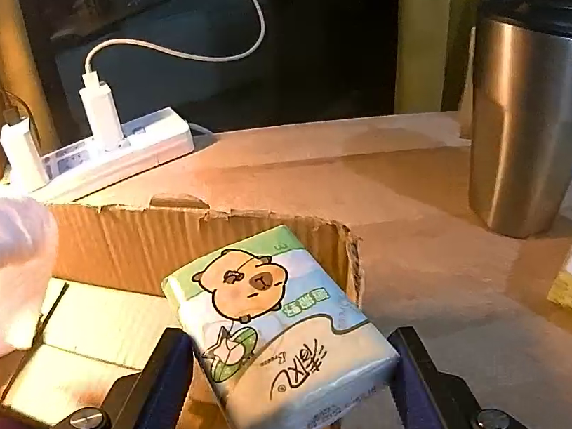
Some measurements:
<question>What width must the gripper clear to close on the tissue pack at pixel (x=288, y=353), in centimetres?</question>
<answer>I'd say 4.3 cm.</answer>
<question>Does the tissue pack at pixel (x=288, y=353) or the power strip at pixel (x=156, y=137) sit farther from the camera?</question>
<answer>The power strip, it's more distant.</answer>
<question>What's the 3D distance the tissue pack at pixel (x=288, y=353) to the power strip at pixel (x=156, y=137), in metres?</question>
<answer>I'd say 0.339 m.</answer>
